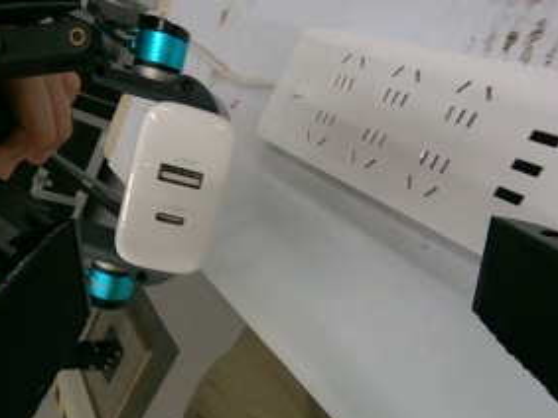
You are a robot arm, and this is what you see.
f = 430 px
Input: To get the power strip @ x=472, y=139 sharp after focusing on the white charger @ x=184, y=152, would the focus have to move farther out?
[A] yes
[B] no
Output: [A] yes
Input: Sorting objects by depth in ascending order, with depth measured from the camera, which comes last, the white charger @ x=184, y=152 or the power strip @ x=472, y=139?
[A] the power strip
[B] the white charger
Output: [A] the power strip
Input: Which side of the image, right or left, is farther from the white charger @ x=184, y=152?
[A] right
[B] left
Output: [A] right
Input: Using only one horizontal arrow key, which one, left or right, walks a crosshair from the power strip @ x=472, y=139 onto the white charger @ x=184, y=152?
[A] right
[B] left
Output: [B] left
